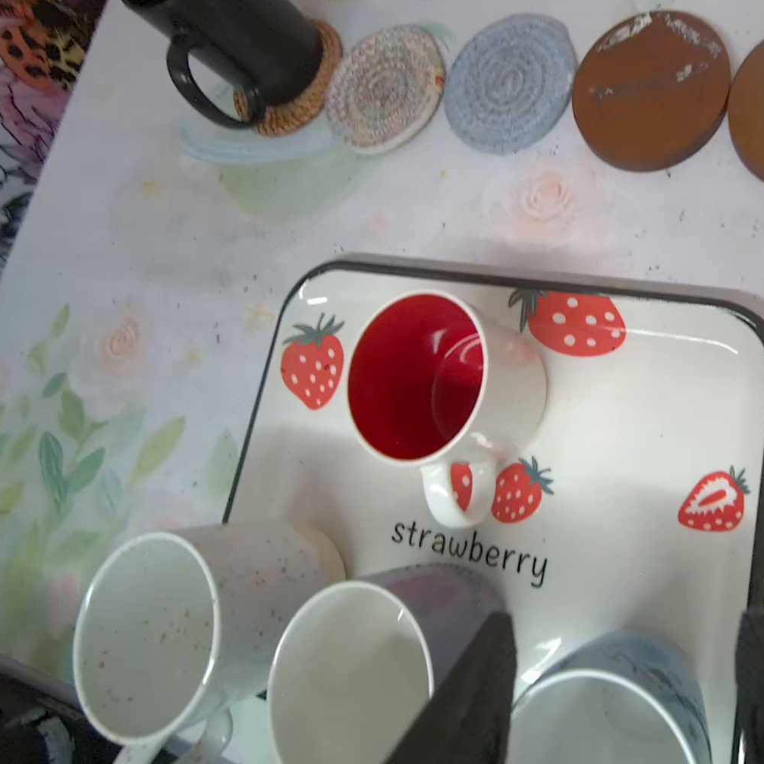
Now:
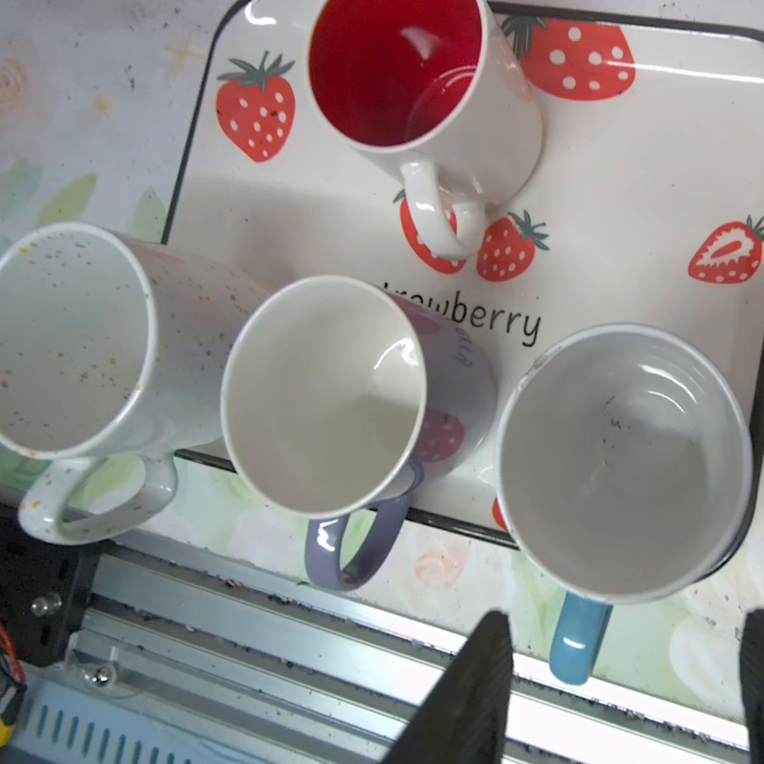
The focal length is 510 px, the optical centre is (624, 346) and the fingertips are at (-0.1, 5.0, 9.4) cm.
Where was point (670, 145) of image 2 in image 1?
[658, 398]
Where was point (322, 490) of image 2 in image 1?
[347, 761]
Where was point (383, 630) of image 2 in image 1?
out of view
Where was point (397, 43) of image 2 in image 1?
[419, 350]
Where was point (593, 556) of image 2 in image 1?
out of view
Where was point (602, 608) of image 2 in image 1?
out of view
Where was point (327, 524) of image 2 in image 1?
out of view
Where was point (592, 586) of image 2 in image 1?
out of view
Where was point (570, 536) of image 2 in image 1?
out of view
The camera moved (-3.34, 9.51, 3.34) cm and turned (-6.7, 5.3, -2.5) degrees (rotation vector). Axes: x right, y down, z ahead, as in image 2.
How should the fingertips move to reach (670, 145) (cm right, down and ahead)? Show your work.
Same point in image 1: (658, 398)
Lens distortion: small, but non-square pixels can throw off triangulation
Depth by eye: about 27.6 cm
Right of the camera: about 2.5 cm
Down from the camera: about -10.2 cm
From the fingertips = (right, down, depth) - fingertips = (2.5, -10.2, 27.6) - (-0.1, 5.0, 9.4) = (2.6, -15.2, 18.2) cm
Would the fingertips close on that exact spot? no
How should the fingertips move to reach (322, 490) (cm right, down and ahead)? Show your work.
Same point in image 1: (347, 761)
Lens distortion: small, but non-square pixels can throw off triangulation
Depth by eye: about 20.5 cm
Right of the camera: about -12.1 cm
Down from the camera: about 5.4 cm
From the fingertips = (right, down, depth) - fingertips = (-12.1, 5.4, 20.5) - (-0.1, 5.0, 9.4) = (-12.0, 0.4, 11.1) cm
Would the fingertips close on that exact spot? no
